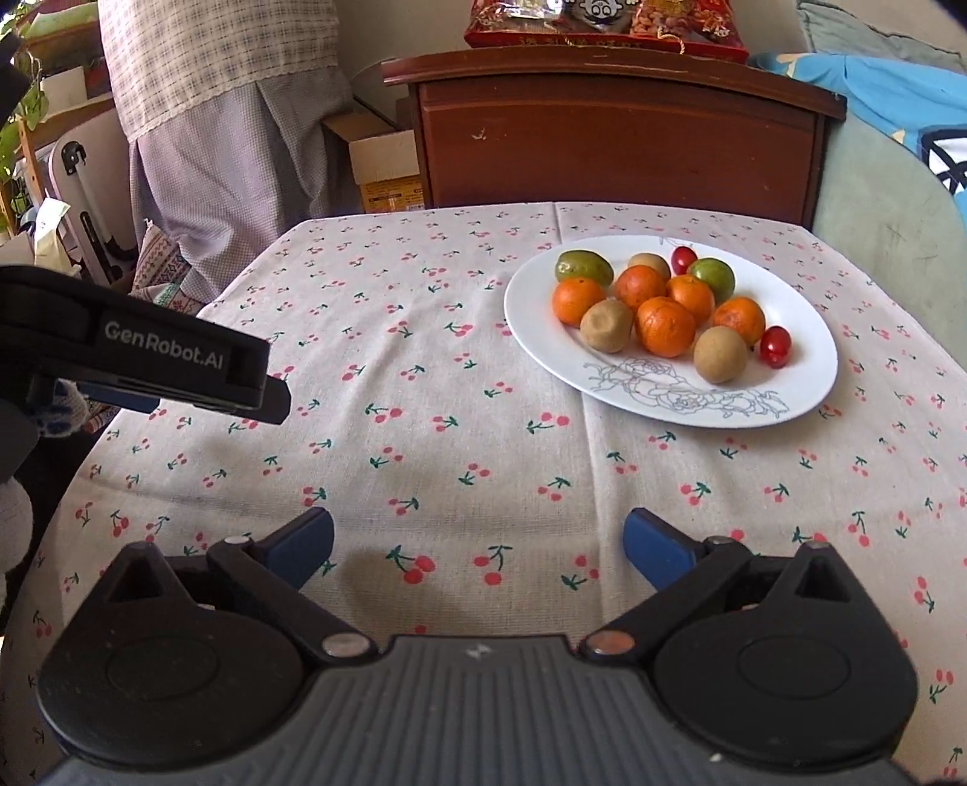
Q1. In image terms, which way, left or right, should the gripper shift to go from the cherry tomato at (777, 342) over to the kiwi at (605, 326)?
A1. left

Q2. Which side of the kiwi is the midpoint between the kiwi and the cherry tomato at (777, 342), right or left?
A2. right

